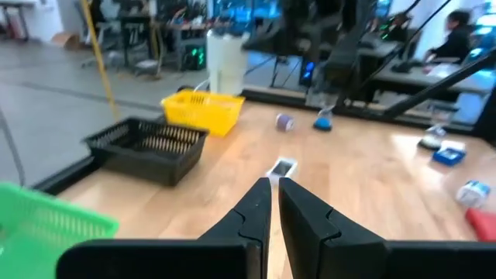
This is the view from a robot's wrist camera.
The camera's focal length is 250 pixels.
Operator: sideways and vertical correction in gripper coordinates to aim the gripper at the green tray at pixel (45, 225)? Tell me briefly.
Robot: Move the gripper 21 cm left and 10 cm down.
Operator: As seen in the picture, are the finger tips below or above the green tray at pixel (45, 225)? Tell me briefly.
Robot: The finger tips appear above the green tray at pixel (45, 225) in the picture.
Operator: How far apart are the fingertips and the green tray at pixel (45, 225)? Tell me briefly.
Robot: About 25 cm straight-line.
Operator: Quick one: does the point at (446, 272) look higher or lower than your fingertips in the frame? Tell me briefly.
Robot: The point at (446, 272) is lower in the frame.
